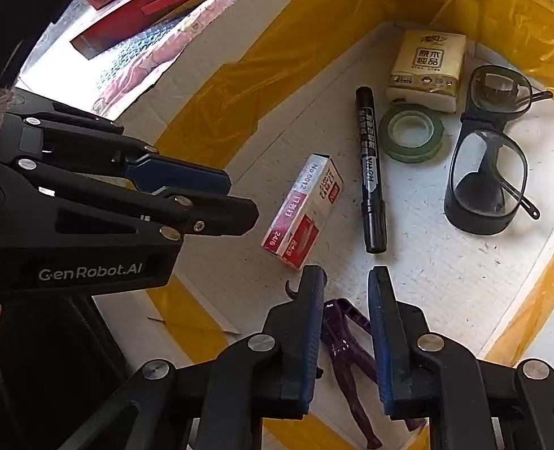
Operator: When you look at this photo, can you tell me which of the two, the spot at pixel <301, 444> or the spot at pixel <322, 211>, is positioned farther away from the camera that took it?
Robot: the spot at pixel <322, 211>
Operator: Could you check if the spot at pixel <70, 253> is closer to the camera than 20 centimeters? Write 1 for yes and 0 for no.
Robot: 1
Operator: Let me know the depth of the spot at pixel <428, 39>.
Robot: 23.4 centimeters
Operator: Estimate, in the real 3D scene, the distance from the spot at pixel <336, 259> to the spot at pixel <322, 211>.
Robot: 3.3 centimeters
Operator: What's the camera's distance to the spot at pixel <336, 259>?
Robot: 22.6 centimeters
Operator: what is distance of the spot at pixel <472, 11> to the camera
Robot: 19.9 centimeters
